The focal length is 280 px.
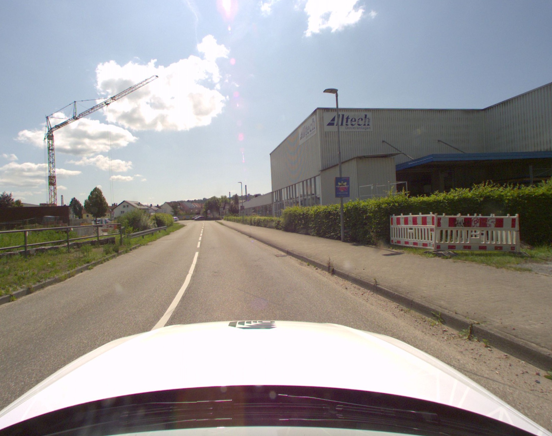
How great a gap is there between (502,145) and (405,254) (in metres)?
22.5

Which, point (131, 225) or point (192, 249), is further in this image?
point (131, 225)

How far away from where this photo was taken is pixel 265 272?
7651 millimetres

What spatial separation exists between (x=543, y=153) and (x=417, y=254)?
739 inches

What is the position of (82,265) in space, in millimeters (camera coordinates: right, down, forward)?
(-6338, 1542, 8697)

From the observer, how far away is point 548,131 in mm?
21491

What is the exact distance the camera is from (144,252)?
13170 millimetres

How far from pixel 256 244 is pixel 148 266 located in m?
6.56

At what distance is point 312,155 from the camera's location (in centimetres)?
2365

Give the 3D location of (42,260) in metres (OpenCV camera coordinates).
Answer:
(-7.79, 1.41, 8.71)

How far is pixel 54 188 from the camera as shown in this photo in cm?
7110

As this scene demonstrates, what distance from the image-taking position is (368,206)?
11259mm

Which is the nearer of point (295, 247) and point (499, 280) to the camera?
point (499, 280)

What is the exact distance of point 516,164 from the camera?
23790mm

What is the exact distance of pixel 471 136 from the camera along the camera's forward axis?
25.4 m

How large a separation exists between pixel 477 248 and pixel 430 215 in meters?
2.22

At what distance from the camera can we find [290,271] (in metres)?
7.64

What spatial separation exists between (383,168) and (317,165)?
6287 millimetres

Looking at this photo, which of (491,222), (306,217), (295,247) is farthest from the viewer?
(306,217)

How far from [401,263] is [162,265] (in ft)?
22.8

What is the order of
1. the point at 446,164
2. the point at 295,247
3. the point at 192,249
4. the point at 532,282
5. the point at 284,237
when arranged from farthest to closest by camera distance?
1. the point at 446,164
2. the point at 284,237
3. the point at 192,249
4. the point at 295,247
5. the point at 532,282

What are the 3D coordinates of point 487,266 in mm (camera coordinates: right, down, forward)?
(4376, 997, 6471)

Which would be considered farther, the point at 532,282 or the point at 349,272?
the point at 349,272
